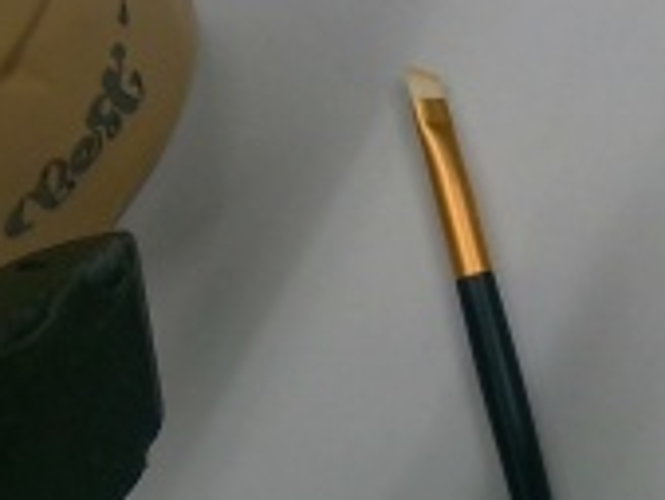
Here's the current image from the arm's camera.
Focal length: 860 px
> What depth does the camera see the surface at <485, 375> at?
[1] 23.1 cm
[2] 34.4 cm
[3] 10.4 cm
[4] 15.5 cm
[4] 15.5 cm
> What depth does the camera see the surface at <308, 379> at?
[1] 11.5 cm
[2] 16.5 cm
[2] 16.5 cm
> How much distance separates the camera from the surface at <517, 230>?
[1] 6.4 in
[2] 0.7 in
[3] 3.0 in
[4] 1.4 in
[1] 6.4 in
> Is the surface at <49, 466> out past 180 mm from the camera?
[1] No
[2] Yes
[1] No
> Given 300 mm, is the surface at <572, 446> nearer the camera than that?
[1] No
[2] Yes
[2] Yes
